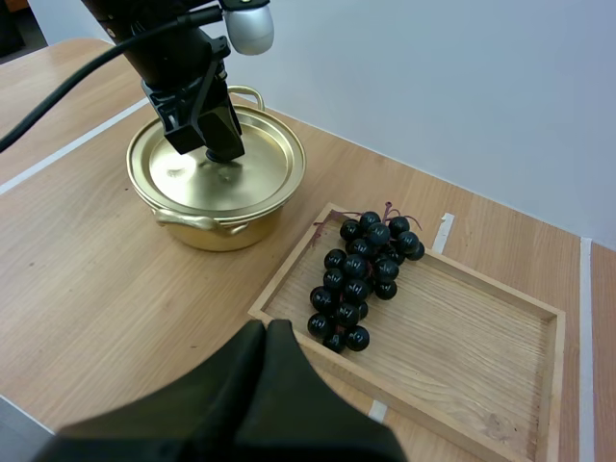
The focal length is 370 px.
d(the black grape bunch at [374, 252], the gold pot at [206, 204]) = 15.8 centimetres
